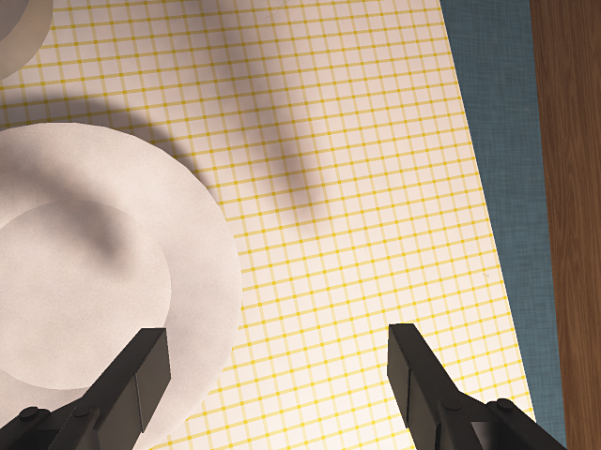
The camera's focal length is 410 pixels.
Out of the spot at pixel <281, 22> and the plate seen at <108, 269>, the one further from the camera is the spot at pixel <281, 22>.
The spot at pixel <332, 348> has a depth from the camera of 0.235 m.
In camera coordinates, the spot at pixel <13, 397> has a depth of 0.198 m.
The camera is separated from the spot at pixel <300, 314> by 0.234 m.
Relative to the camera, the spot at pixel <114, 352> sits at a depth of 0.211 m.
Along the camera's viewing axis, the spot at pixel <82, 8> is 0.227 m out.
